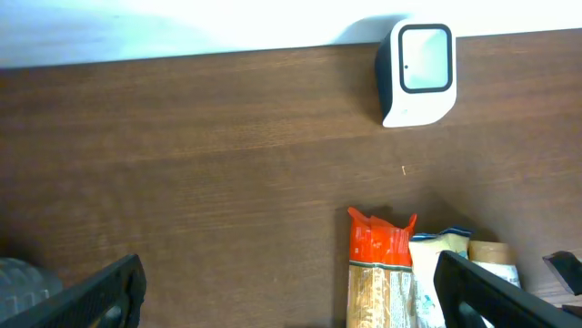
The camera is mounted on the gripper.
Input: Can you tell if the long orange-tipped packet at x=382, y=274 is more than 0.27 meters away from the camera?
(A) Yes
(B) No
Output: A
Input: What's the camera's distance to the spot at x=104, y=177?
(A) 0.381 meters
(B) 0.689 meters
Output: A
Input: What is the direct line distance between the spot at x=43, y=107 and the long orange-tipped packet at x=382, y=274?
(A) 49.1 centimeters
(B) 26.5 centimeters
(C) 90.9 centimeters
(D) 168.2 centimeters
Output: A
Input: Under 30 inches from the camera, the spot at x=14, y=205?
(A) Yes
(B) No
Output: A
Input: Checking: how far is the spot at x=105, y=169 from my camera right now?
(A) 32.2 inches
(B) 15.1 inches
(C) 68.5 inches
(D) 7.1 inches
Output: B
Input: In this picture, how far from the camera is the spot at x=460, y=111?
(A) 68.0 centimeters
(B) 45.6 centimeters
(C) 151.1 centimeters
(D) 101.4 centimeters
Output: B
